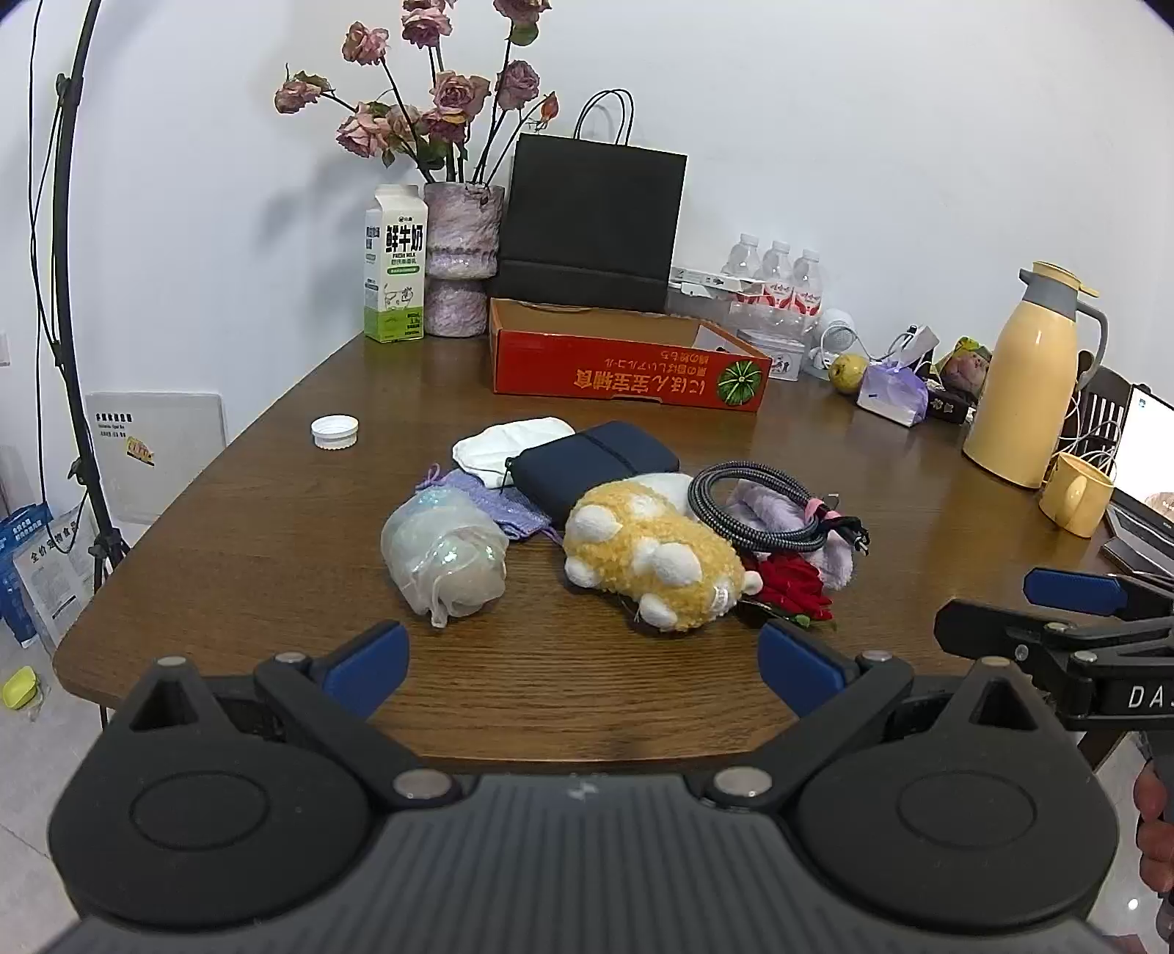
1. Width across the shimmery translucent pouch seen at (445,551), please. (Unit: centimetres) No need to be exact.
7
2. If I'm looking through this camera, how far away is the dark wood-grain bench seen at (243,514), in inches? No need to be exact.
13
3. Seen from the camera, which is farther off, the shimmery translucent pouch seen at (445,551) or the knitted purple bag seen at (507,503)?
knitted purple bag
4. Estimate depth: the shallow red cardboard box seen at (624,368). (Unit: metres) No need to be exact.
0.61
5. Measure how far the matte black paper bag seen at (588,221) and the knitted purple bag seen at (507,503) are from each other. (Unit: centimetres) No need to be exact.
56
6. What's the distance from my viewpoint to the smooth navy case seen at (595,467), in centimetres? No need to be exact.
39
